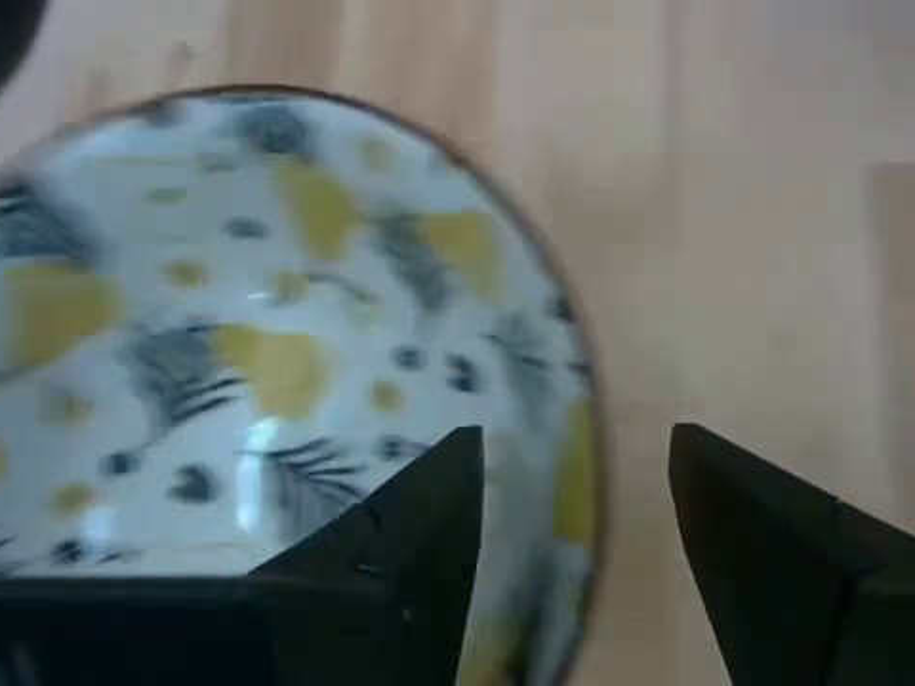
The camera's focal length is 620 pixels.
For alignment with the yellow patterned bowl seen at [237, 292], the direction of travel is left.
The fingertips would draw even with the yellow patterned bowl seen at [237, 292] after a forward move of 5.2 cm.
